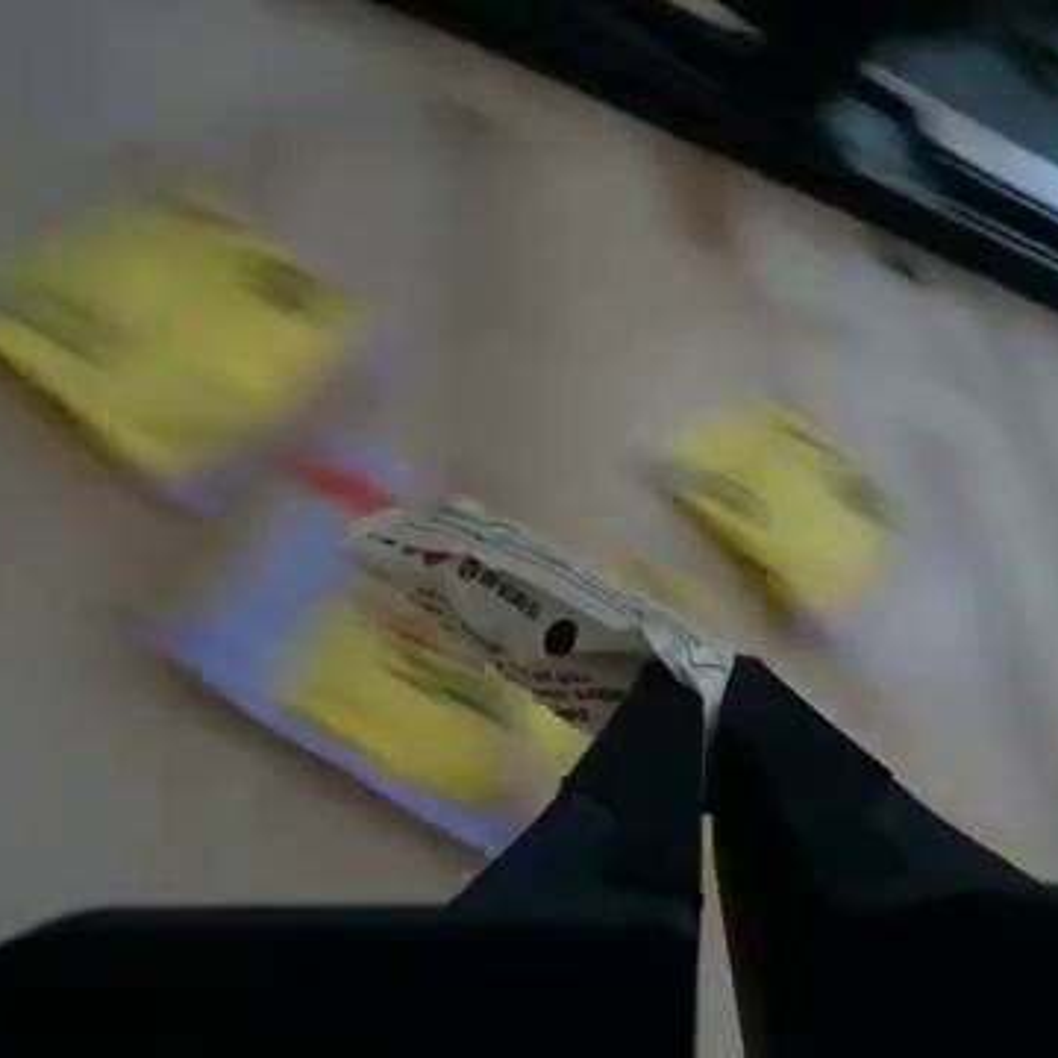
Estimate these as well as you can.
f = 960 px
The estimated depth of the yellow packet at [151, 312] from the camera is 22.1 cm.
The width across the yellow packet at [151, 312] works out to 7.2 cm.
